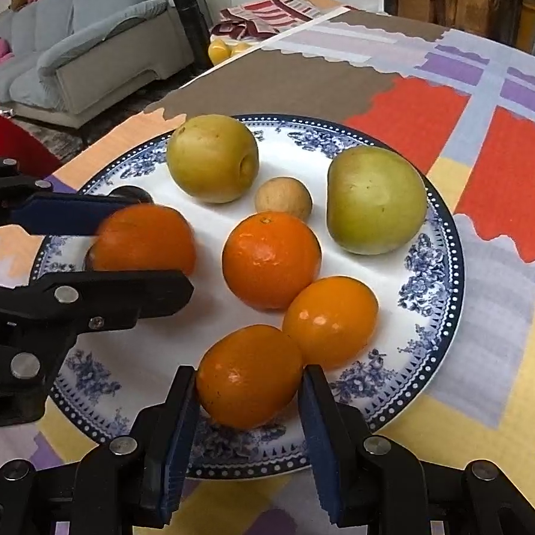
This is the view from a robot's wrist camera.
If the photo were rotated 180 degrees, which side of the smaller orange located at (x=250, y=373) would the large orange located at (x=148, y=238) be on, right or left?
right
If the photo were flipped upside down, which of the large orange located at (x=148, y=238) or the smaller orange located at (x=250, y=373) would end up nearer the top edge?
the smaller orange
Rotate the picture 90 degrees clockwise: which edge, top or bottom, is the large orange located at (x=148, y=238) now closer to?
top
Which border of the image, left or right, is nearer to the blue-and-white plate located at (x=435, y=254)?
right
